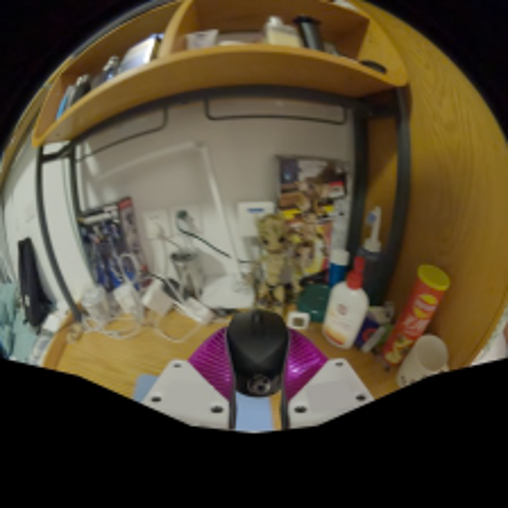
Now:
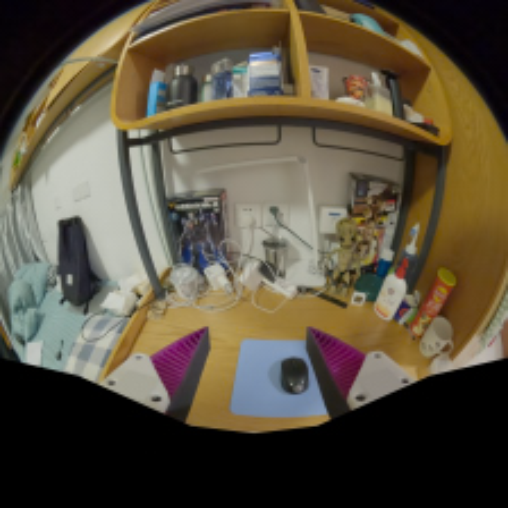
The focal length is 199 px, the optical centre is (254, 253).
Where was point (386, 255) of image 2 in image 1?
[339, 258]
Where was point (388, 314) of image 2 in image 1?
[344, 340]
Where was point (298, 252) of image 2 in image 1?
[221, 265]
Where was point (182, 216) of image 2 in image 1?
[89, 231]
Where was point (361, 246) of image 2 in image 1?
[301, 249]
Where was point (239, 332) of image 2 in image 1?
[138, 365]
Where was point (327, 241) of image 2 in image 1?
[256, 247]
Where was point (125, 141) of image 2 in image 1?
[40, 157]
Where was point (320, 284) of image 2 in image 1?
[247, 304]
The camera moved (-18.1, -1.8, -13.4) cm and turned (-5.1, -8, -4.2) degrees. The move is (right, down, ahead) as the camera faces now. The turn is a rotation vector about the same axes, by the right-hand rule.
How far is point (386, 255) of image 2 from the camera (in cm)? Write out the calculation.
In image 1: (339, 258)
Lens distortion: too large to triangulate
Depth by eye ≈ 58.3 cm
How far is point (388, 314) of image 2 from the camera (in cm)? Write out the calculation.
In image 1: (344, 340)
Lens distortion: too large to triangulate
Depth by eye ≈ 46.8 cm
